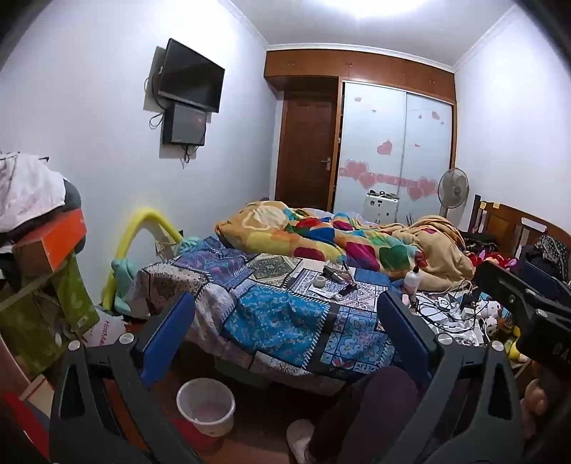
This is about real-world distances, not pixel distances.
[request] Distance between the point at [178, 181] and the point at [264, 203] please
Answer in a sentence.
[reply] In the real scene, the point at [178, 181] and the point at [264, 203] are separated by 0.74 m, point to point.
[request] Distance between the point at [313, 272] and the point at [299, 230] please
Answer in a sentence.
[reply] In the real scene, the point at [313, 272] and the point at [299, 230] are separated by 0.40 m, point to point.
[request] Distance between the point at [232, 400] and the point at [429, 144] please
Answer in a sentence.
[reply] In the real scene, the point at [232, 400] and the point at [429, 144] are separated by 2.96 m, point to point.
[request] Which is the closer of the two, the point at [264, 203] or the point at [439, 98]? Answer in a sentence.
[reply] Of the two, the point at [264, 203] and the point at [439, 98], the one nearest the camera is the point at [264, 203].
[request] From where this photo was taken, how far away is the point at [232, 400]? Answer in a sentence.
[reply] Looking through the camera, the point at [232, 400] is about 0.51 m away.
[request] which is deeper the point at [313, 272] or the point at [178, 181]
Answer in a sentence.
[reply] As for the point at [313, 272] and the point at [178, 181], the farther away is the point at [178, 181].
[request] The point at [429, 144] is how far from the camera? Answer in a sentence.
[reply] Along the camera's viewing axis, the point at [429, 144] is 2.12 m out.
